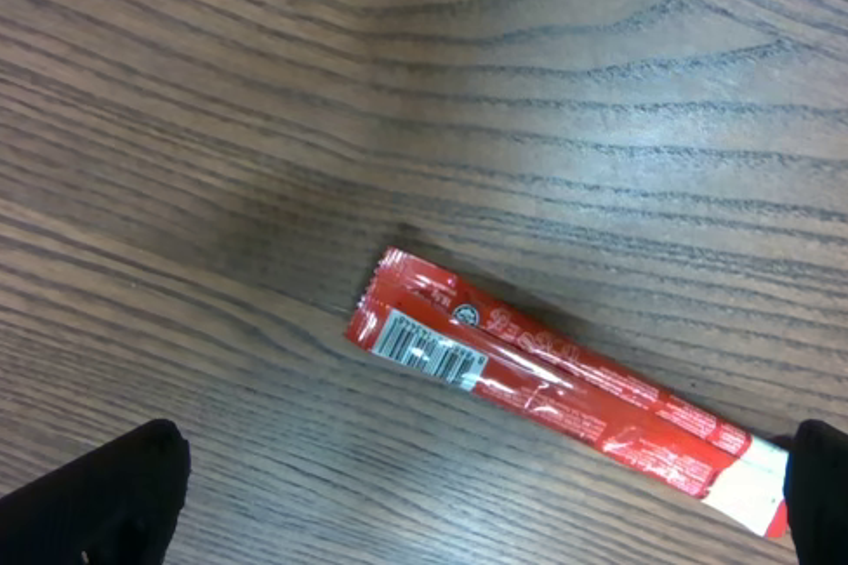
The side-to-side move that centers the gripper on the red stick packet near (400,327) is 2cm left.
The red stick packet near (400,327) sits 17cm from the camera.
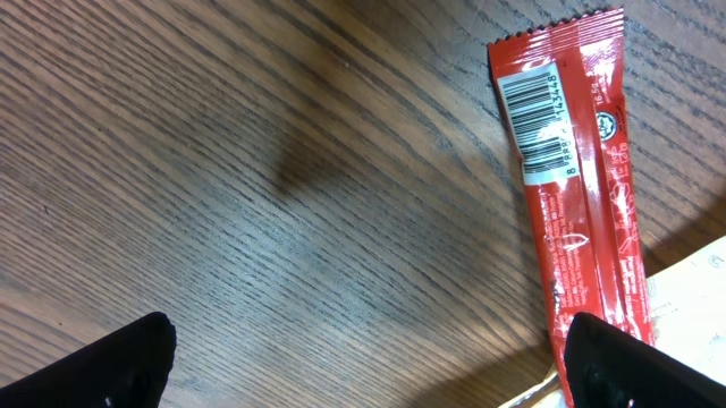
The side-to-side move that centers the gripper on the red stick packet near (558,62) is 5cm right.
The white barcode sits 10cm from the camera.
